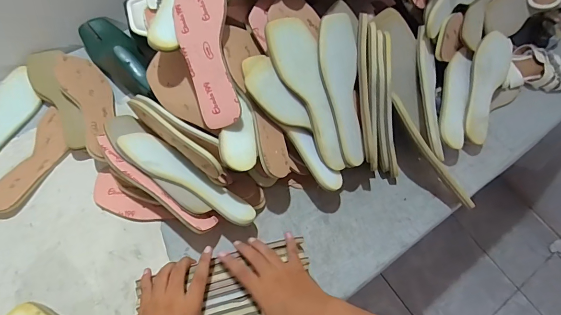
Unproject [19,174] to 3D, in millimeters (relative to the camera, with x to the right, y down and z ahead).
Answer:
(-423, 27, 554)

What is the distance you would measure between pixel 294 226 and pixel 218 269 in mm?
159

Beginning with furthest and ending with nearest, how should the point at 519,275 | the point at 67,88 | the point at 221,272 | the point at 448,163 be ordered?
1. the point at 519,275
2. the point at 448,163
3. the point at 67,88
4. the point at 221,272

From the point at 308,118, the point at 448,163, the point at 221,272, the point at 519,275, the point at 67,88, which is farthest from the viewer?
the point at 519,275

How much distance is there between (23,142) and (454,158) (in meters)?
0.786

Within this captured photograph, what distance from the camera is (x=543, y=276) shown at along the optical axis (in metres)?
1.281

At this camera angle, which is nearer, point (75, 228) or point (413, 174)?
point (75, 228)

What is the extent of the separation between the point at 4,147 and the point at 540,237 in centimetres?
170.6

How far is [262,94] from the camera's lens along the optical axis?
49.1 cm

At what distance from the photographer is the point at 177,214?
0.491 meters

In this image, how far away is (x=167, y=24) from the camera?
497mm

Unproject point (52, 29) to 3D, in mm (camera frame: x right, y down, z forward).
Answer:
(-418, -236, 627)

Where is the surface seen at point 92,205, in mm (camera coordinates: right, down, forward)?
(-305, 79, 557)

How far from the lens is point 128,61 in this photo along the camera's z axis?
23.42 inches

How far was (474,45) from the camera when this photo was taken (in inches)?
25.67

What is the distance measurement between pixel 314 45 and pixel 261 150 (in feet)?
0.579

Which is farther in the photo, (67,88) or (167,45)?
(67,88)

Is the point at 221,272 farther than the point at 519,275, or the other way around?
the point at 519,275

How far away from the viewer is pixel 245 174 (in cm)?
58.1

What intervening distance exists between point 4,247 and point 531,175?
1.596 m

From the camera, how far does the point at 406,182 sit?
24.59 inches

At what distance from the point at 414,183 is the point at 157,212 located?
0.450m

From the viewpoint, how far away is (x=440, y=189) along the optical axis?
611mm
